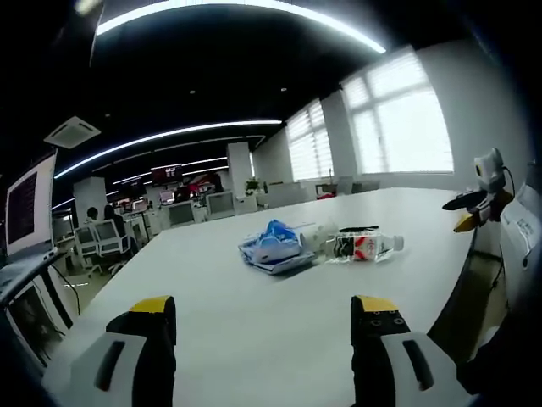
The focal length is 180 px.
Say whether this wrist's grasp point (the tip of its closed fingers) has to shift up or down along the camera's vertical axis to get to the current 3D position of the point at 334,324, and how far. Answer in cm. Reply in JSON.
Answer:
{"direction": "down", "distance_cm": 9.0}

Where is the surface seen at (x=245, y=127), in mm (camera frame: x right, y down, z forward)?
(-697, -2725, 5124)

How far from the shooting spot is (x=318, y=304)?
23.7 centimetres

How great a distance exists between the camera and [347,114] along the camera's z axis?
2.654m

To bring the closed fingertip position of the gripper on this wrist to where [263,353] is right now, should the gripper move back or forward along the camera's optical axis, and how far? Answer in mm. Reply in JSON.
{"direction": "forward", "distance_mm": 37}

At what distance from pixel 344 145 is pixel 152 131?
4.328m

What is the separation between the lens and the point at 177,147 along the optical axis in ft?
16.698

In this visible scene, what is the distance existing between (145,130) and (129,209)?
1.880 meters

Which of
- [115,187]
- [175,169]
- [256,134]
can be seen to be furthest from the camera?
[256,134]

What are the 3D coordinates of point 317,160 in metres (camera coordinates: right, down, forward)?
(1.198, -1.308, 4.088)

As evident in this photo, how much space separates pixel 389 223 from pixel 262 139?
6.319 metres

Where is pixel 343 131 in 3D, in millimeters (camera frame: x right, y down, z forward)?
(1445, -1580, 2940)

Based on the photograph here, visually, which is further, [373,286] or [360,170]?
[360,170]

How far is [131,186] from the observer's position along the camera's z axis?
2944 millimetres

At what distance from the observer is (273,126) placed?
540.5 cm

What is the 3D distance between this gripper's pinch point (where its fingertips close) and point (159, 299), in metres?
0.074

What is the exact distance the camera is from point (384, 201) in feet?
3.069

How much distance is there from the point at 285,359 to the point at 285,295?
5.17 inches

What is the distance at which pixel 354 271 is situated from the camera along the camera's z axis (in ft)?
0.999

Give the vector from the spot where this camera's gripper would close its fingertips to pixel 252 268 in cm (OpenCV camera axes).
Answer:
(-3.1, 7.2, 27.6)

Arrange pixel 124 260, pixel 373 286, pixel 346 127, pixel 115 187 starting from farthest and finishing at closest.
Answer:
pixel 115 187 > pixel 346 127 > pixel 124 260 > pixel 373 286

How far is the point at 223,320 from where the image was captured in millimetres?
227

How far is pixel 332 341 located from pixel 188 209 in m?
2.598

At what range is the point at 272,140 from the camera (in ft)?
19.375

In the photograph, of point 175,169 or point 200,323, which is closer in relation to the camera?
point 200,323

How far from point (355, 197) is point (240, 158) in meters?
5.042

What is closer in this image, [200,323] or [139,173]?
[200,323]
